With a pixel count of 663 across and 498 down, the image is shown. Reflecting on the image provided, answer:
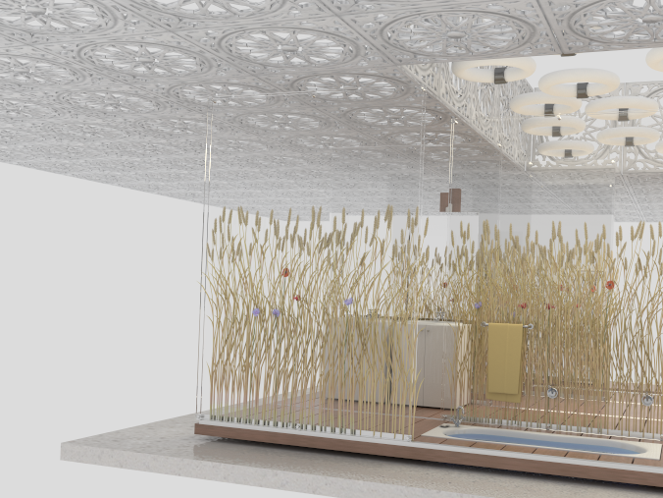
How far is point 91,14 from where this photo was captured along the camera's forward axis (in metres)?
5.63

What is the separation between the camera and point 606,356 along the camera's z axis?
7003 millimetres

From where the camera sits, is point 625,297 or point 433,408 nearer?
point 625,297

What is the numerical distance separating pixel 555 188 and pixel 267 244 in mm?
2435

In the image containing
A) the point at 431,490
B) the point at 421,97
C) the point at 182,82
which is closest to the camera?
the point at 431,490

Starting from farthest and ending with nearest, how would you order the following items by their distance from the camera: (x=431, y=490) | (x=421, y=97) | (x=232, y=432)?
(x=232, y=432), (x=421, y=97), (x=431, y=490)

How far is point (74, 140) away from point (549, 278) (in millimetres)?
6219

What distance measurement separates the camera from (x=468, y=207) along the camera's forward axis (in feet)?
24.6

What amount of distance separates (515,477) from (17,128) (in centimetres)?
689

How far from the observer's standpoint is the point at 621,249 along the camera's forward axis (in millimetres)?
7013

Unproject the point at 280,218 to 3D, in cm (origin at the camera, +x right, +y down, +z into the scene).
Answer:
(-40, -23, 678)

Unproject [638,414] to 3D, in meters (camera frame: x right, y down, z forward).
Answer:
(2.44, 1.31, 6.88)

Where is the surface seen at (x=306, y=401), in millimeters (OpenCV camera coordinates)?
(-192, 1162, 6603)

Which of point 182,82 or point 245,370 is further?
point 182,82

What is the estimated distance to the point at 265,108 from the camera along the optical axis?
6877 mm

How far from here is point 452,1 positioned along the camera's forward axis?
16.9 feet

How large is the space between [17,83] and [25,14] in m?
2.14

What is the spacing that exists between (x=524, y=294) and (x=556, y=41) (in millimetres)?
2229

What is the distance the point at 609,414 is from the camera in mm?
6966

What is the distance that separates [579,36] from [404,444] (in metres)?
3.06

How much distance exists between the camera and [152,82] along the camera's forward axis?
742 centimetres

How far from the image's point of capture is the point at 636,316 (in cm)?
694

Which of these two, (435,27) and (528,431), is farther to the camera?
(528,431)
